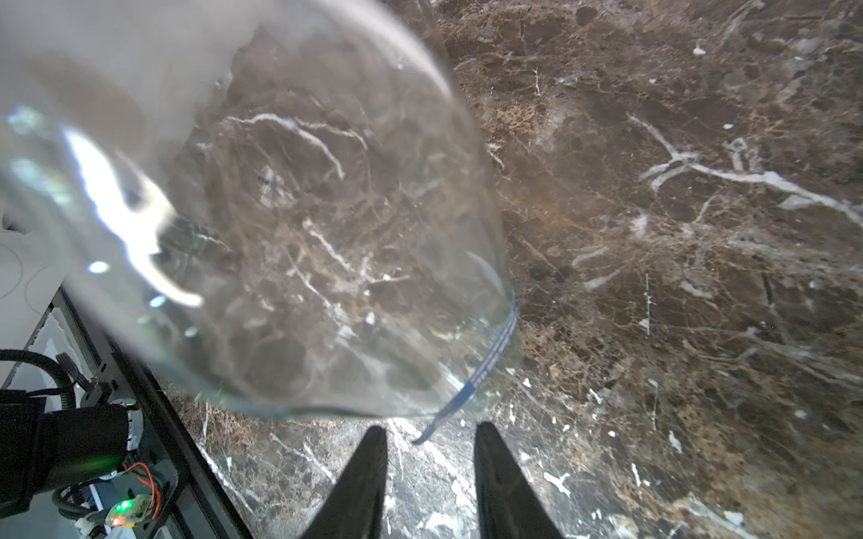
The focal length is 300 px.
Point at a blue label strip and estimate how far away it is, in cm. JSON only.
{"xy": [510, 324], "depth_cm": 21.0}
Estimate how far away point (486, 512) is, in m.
0.079
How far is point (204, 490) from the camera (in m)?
0.275
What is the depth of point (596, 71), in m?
0.228
